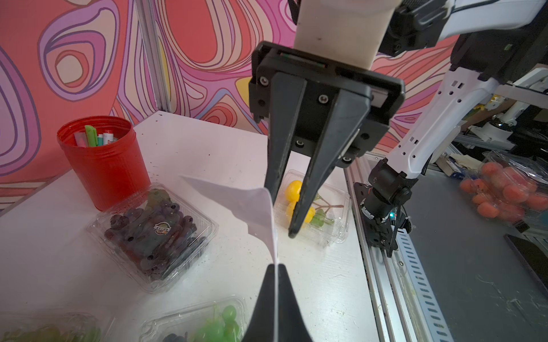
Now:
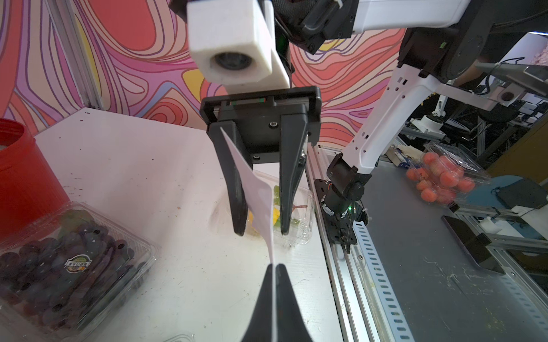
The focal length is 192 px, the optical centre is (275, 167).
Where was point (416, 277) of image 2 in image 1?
[466, 294]
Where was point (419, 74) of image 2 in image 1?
[479, 78]
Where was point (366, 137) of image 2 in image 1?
[416, 142]
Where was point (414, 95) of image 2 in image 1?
[471, 99]
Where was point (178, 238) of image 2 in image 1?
[229, 222]
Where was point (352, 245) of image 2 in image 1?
[393, 251]
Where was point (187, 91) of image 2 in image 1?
[238, 97]
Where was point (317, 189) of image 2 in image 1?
[357, 192]
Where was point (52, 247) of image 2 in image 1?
[145, 214]
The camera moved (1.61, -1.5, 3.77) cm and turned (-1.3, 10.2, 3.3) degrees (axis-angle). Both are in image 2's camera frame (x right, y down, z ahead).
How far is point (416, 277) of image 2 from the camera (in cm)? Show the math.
Same point in image 1: (466, 294)
Lens distortion: small, but non-square pixels can throw off triangulation
Depth by eye ≈ 42.7 cm
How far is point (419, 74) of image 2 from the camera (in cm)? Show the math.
Same point in image 1: (479, 78)
Lens distortion: small, but non-square pixels can throw off triangulation
Depth by eye ≈ 31.5 cm
